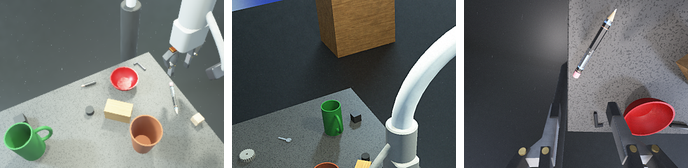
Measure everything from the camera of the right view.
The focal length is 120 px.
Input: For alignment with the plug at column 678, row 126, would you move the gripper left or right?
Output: Confirmed: right.
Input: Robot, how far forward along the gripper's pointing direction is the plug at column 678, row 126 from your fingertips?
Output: Roughly 7 centimeters.
